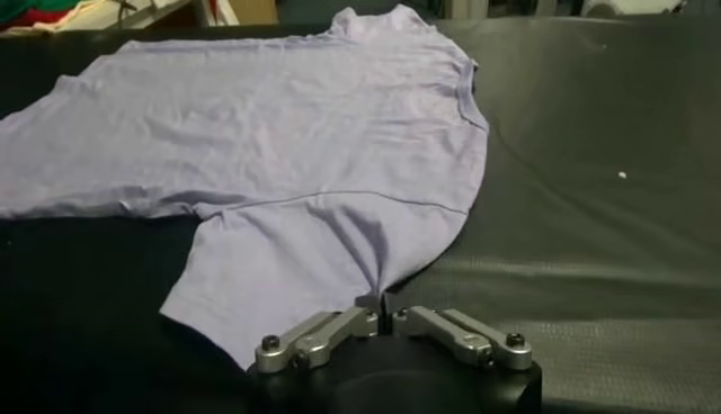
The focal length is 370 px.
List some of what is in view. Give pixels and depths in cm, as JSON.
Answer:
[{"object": "T-shirt", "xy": [282, 124], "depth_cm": 40.0}]

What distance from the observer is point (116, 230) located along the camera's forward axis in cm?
30.0

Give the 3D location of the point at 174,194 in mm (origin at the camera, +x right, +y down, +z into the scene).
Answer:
(-158, -16, 309)

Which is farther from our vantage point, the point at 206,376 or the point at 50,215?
the point at 50,215

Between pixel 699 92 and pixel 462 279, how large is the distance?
0.36 m

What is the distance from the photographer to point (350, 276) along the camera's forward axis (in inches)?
9.84

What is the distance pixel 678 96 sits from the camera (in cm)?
38.1

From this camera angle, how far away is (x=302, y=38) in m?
0.57

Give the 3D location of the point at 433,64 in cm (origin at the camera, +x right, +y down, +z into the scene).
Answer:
(9.0, -19.0, 47.4)

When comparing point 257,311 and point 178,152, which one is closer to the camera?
point 257,311

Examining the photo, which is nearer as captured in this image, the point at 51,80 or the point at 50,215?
the point at 50,215

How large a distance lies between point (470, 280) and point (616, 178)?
165 mm

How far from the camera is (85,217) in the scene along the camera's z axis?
31.2cm

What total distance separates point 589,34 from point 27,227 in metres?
0.68

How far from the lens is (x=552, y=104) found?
388mm

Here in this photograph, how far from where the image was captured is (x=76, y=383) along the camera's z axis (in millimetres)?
214

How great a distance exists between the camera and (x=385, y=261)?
24.8cm

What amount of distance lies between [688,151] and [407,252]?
0.890 feet
